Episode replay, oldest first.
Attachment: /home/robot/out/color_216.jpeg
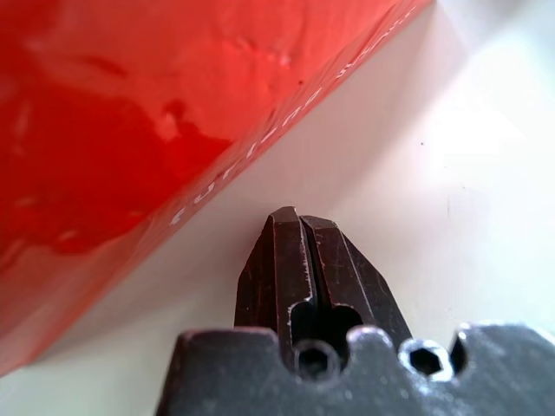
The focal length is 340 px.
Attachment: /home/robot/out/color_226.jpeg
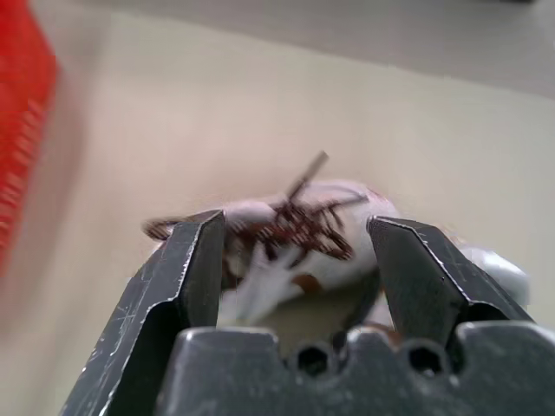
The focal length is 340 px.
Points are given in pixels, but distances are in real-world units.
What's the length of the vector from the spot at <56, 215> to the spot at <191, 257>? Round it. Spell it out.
sixteen centimetres

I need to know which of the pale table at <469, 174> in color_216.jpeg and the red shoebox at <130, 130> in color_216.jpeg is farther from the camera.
the pale table

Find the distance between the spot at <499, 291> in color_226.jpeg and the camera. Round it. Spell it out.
seven centimetres

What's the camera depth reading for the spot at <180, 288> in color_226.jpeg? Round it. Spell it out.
six centimetres

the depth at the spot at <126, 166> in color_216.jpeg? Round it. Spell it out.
six centimetres

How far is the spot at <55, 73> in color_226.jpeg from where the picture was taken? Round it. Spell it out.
twenty-two centimetres

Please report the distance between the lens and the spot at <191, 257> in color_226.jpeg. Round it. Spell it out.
seven centimetres

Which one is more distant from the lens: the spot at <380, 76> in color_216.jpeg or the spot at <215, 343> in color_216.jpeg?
the spot at <380, 76> in color_216.jpeg

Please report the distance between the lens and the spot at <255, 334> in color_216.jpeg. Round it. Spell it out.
five centimetres

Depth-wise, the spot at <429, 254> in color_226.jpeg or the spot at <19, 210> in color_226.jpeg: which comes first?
the spot at <429, 254> in color_226.jpeg

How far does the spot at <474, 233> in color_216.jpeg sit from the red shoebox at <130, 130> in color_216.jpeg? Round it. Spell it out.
ten centimetres

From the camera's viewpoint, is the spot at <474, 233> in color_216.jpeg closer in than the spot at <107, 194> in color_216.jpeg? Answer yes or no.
no

